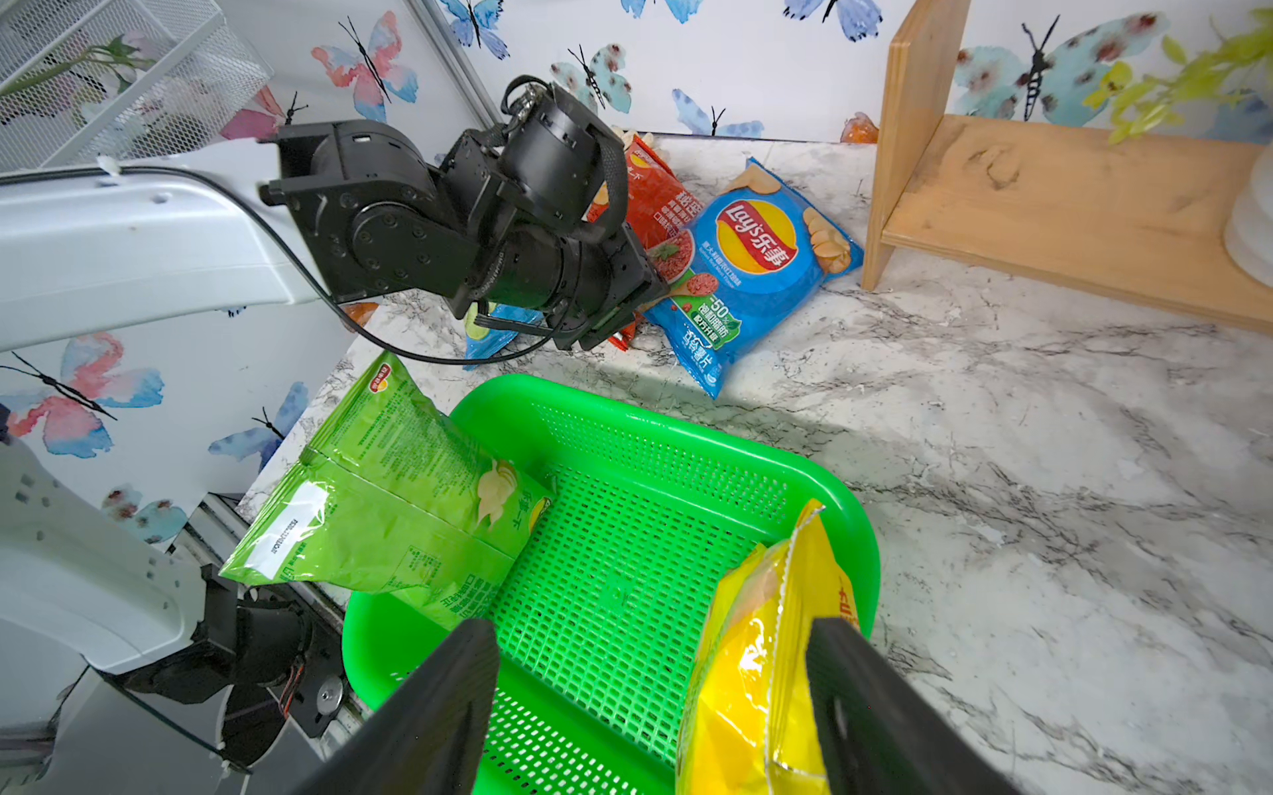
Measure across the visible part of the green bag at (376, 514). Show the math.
True size: about 18.0 cm
Endpoints: (300, 459), (492, 599)
Size in pixels = sqrt((492 - 300)^2 + (599 - 459)^2) = 238 px
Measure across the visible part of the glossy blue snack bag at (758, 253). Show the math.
True size: about 19.0 cm
Endpoints: (668, 337), (811, 205)
Size in pixels = sqrt((811 - 668)^2 + (337 - 205)^2) = 195 px
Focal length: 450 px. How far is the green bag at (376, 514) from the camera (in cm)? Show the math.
Depth = focal length * true size / size in pixels = 450 * 18.0 / 238 = 34.0 cm
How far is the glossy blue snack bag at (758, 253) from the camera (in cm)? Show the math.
Depth = focal length * true size / size in pixels = 450 * 19.0 / 195 = 43.8 cm
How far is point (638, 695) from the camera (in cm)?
36.0
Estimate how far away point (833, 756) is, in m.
0.084
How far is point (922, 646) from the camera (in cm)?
32.1
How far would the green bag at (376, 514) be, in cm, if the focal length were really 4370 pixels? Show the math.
Depth = focal length * true size / size in pixels = 4370 * 18.0 / 238 = 330.5 cm
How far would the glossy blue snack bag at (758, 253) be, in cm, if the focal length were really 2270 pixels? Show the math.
Depth = focal length * true size / size in pixels = 2270 * 19.0 / 195 = 221.2 cm
